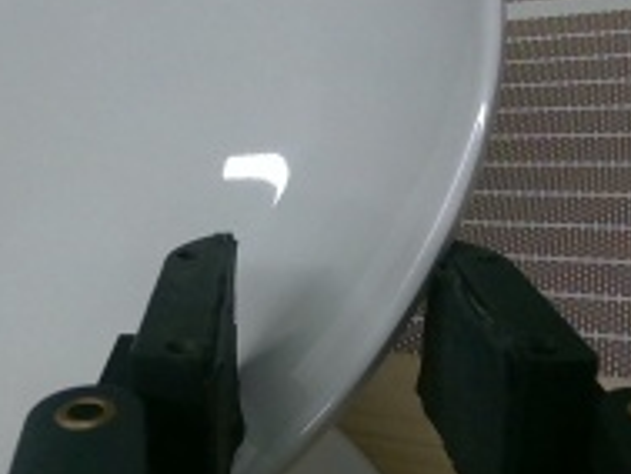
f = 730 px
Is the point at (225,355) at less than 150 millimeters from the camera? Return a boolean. True
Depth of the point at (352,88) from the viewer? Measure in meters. I'd say 0.131 meters.
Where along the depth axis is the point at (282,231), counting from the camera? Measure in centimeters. Approximately 12.3 centimeters.
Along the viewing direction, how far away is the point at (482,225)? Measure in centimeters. It's about 24.9 centimeters away.
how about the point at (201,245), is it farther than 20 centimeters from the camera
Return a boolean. False
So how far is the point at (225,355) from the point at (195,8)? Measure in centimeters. roughly 11.2 centimeters
